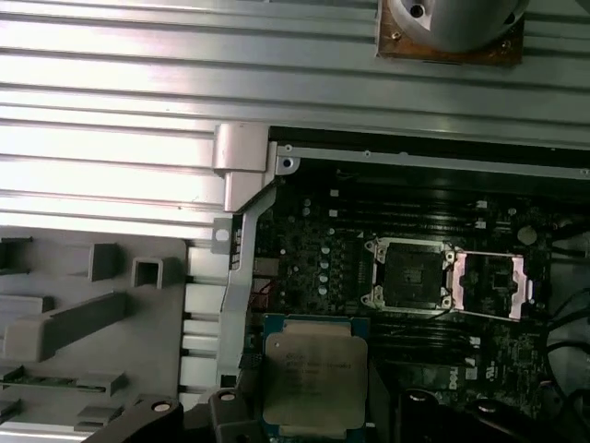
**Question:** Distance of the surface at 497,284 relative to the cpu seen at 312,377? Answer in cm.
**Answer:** roughly 30.2 cm

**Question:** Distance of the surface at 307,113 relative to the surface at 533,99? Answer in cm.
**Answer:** roughly 25.3 cm

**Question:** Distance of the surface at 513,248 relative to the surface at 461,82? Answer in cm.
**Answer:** roughly 19.0 cm

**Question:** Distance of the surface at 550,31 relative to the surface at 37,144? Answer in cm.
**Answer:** roughly 58.9 cm

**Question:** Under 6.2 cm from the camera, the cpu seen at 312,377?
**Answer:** no

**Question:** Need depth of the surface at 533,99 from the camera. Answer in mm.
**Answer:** roughly 404 mm

